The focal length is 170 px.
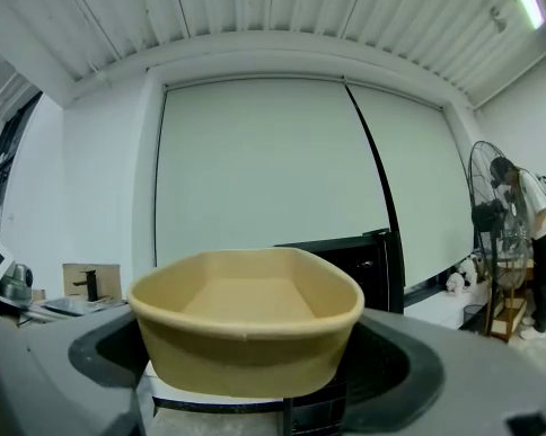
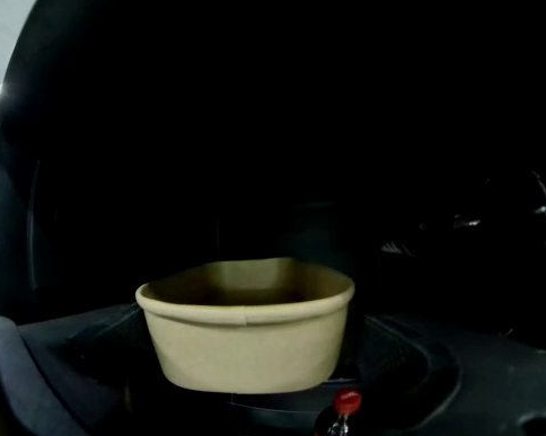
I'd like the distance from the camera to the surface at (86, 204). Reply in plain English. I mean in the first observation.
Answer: It's roughly 74.8 centimeters from the lens.
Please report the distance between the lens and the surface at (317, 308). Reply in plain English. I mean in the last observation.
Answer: 5.0 centimeters from the camera.
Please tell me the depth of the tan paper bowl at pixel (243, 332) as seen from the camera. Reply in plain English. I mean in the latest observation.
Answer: Approximately 4.4 centimeters.
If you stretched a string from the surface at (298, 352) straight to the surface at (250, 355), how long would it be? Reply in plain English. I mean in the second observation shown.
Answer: 1.6 centimeters
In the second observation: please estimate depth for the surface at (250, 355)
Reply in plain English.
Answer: 4.4 centimeters from the camera.
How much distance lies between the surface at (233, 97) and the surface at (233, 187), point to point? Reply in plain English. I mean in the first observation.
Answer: approx 86.3 centimeters
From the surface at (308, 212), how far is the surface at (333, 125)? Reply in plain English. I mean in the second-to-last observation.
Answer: 80.2 centimeters or so.
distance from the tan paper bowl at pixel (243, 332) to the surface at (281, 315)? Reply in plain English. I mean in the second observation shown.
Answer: Around 1.2 centimeters, point to point.
